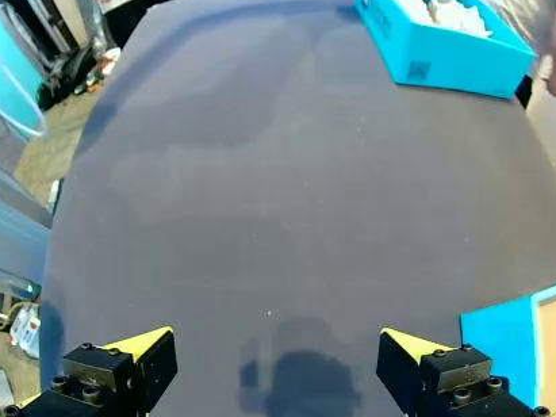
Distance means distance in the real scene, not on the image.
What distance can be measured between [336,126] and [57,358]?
1.905ft

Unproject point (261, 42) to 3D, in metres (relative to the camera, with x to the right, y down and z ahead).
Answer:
(-0.035, -0.366, 0.552)

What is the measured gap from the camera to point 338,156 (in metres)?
0.406

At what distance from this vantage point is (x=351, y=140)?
0.417 m

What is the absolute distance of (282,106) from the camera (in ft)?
1.499

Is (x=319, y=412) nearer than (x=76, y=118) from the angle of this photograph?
Yes

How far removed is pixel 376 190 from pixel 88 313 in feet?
1.491

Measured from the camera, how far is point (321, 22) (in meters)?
0.581

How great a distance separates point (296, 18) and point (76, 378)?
0.759 m

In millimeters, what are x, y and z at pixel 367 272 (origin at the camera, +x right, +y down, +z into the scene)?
(110, 78, 331)

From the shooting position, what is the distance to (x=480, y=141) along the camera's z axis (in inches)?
15.89

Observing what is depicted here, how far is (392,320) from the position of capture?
0.303m

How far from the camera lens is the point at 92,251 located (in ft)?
1.227

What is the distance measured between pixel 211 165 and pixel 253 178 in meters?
0.070

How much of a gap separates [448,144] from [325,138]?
0.210 meters

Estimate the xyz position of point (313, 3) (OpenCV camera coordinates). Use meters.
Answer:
(0.095, -0.568, 0.634)

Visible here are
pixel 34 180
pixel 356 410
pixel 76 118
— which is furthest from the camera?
pixel 76 118

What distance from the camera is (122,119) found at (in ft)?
1.610

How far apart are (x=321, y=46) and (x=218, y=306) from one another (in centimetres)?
53.0

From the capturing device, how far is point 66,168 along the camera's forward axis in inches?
58.84

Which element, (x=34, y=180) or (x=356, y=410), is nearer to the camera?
(x=356, y=410)

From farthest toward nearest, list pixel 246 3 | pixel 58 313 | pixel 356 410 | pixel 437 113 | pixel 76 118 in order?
1. pixel 76 118
2. pixel 246 3
3. pixel 437 113
4. pixel 58 313
5. pixel 356 410

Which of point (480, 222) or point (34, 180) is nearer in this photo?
point (480, 222)
